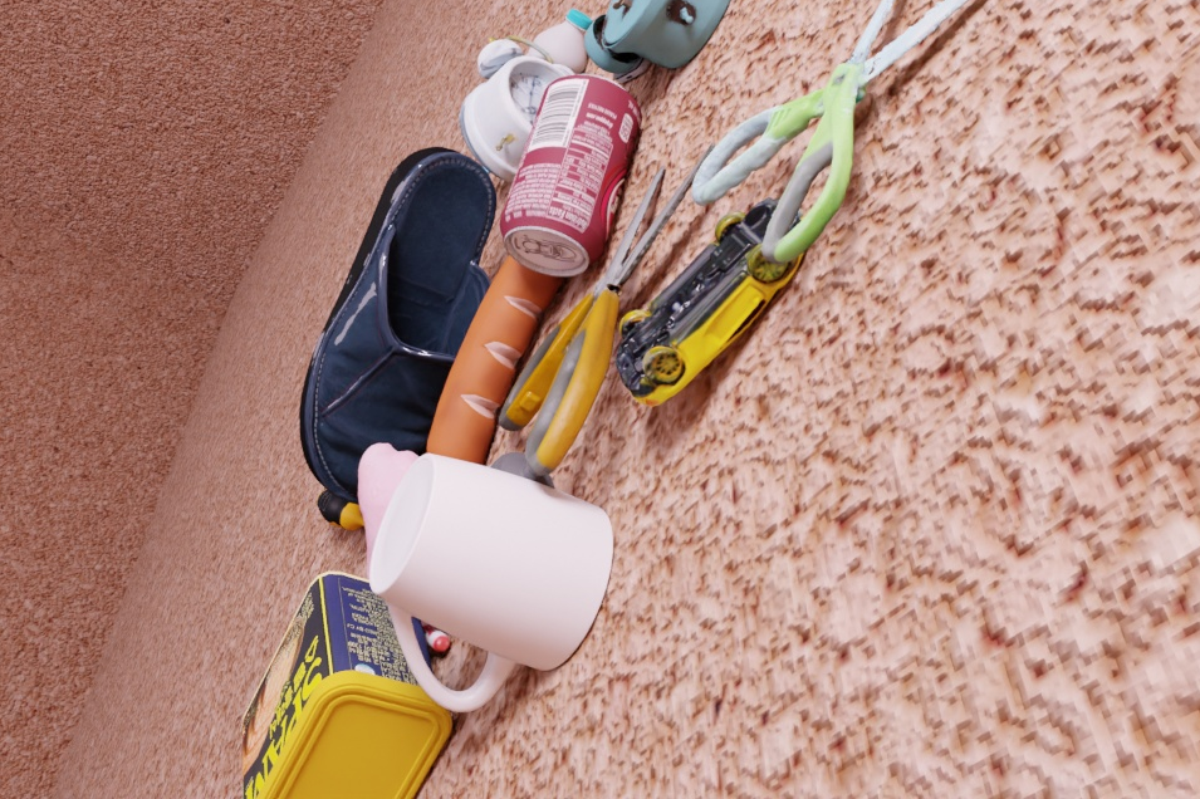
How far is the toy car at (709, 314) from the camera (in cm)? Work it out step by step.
Endpoints: (615, 364), (776, 205)
Real size: about 9.7 cm
Size in pixels = sqrt((776 - 615)^2 + (364 - 205)^2) = 226 px
Focal length: about 1150 px
Distance from the camera = focal length * real size / size in pixels = 1150 * 9.7 / 226 = 49.4 cm
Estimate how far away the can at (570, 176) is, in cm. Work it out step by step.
Endpoints: (603, 79), (538, 273)
Real size: about 12.3 cm
Size in pixels = sqrt((603 - 538)^2 + (273 - 79)^2) = 205 px
Distance from the camera = focal length * real size / size in pixels = 1150 * 12.3 / 205 = 69.0 cm
